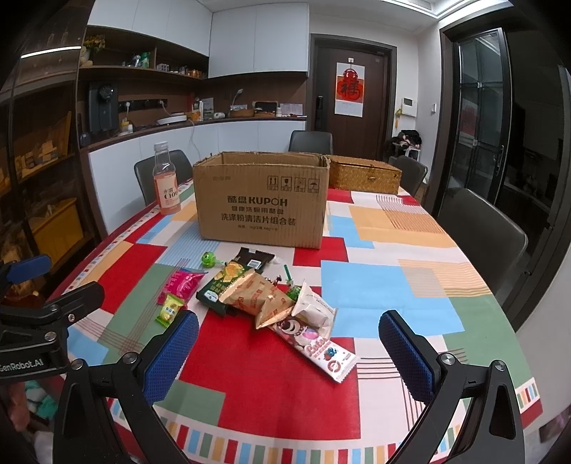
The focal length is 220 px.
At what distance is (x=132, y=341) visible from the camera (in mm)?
211

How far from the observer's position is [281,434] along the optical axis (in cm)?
14.6

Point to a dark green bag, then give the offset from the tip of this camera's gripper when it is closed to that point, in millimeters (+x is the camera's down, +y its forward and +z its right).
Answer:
(223, 286), offset (16, 146, -87)

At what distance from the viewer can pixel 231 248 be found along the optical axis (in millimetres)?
396

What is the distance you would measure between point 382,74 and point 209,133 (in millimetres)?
2069

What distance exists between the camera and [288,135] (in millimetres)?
1972

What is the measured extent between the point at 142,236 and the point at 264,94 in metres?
2.237

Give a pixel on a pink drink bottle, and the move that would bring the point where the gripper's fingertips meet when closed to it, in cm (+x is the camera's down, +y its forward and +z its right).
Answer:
(165, 183), offset (-19.6, 35.2, -31.4)

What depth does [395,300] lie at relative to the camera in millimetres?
294

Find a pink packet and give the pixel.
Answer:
[182,284]

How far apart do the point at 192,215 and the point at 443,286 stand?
1.882 ft

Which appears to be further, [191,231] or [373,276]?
[191,231]

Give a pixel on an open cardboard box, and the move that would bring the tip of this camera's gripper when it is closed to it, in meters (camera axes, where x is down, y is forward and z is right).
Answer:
[261, 200], offset (-0.112, 0.227, -0.046)

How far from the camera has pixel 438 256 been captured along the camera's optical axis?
39.3 cm

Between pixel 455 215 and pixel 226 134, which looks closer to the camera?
pixel 455 215

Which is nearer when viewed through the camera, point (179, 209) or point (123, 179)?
point (179, 209)

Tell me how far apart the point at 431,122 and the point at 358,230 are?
2.024m

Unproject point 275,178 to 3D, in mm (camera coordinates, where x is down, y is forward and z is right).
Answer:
(-105, 333, -20)

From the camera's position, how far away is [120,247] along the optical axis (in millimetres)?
382

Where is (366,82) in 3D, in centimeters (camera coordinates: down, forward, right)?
(-188.9, 191.2, 90.1)

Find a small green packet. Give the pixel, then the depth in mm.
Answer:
[169,309], 246 mm

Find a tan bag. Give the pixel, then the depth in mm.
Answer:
(256,294), 246 mm

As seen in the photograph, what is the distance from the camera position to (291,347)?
23.2 cm
